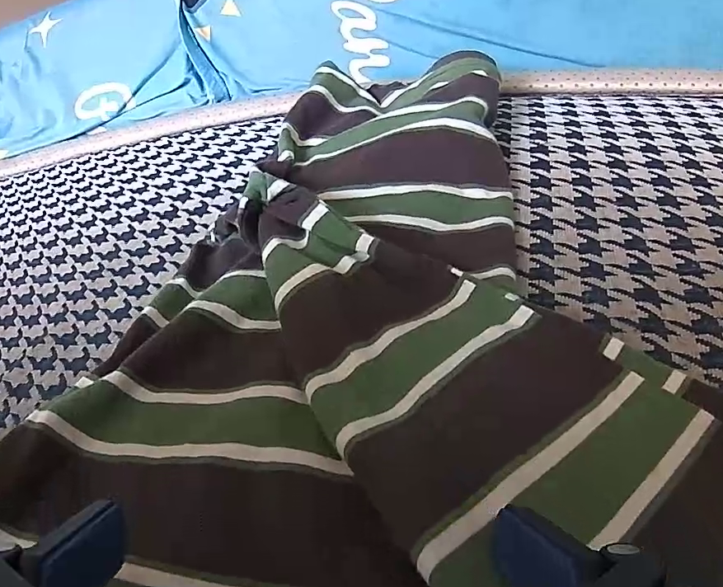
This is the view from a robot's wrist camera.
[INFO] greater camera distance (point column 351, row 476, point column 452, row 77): Point column 452, row 77.
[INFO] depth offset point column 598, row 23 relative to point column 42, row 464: 26.8 centimetres.
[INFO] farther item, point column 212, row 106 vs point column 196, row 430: Point column 212, row 106.
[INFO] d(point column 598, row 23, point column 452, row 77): 18.7 centimetres.
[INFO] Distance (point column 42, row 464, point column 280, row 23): 46.5 centimetres.
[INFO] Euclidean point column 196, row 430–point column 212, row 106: 42.4 centimetres.
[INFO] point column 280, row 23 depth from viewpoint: 54.2 centimetres.
